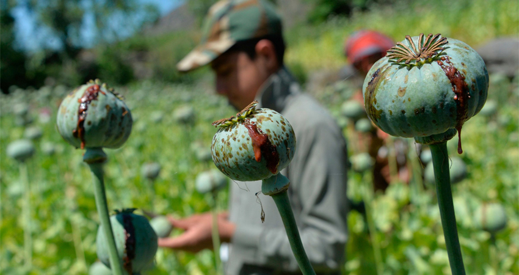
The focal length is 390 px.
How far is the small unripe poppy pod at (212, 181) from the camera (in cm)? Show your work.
Opposite edges: (195, 181), (226, 181)
Physical size: about 8.2 cm
Apparent size = 226 - 195 = 31 px
Depth = focal length * physical size / apparent size = 390 * 8.2 / 31 = 103.2 cm
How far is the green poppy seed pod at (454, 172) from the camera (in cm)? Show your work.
Opposite edges: (423, 176), (466, 167)
Physical size: about 10.6 cm
Apparent size = sqrt((466 - 423)^2 + (176 - 167)^2) = 44 px
Depth = focal length * physical size / apparent size = 390 * 10.6 / 44 = 94.0 cm
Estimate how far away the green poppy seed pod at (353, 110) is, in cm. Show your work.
Opposite edges: (341, 110), (364, 110)
Physical size: about 8.5 cm
Apparent size = 364 - 341 = 23 px
Depth = focal length * physical size / apparent size = 390 * 8.5 / 23 = 144.1 cm
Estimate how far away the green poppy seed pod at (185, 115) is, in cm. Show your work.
Opposite edges: (172, 115), (195, 115)
Physical size: about 10.6 cm
Apparent size = 195 - 172 = 23 px
Depth = focal length * physical size / apparent size = 390 * 10.6 / 23 = 179.7 cm
